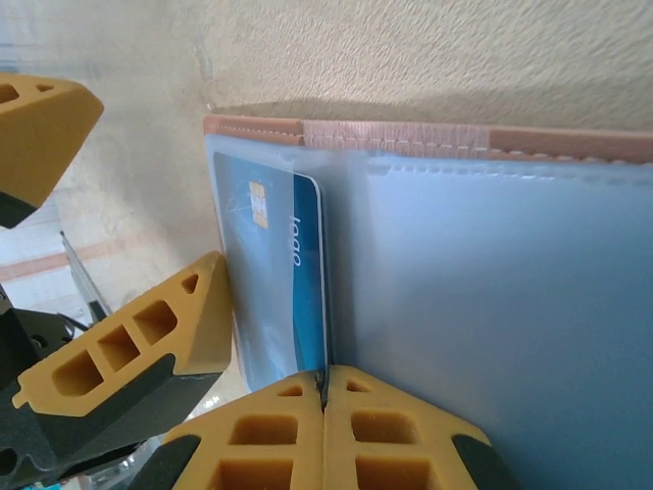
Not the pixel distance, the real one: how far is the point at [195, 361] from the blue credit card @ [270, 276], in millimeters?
35
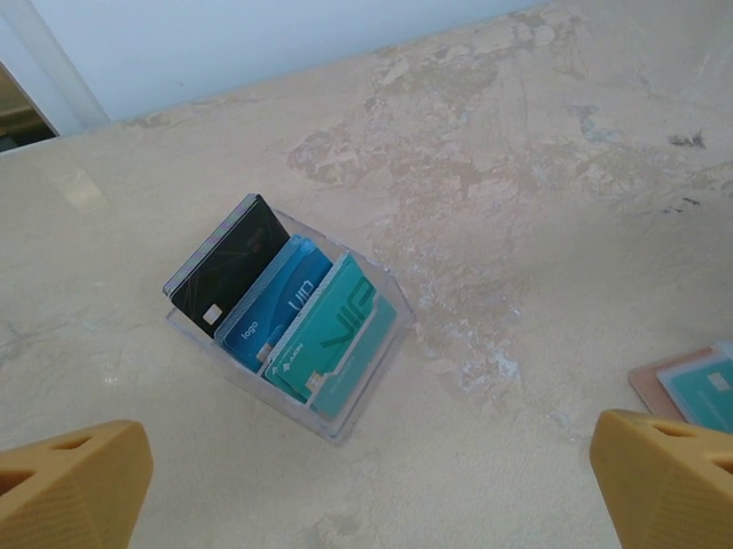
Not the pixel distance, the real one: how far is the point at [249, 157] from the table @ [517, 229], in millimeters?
260
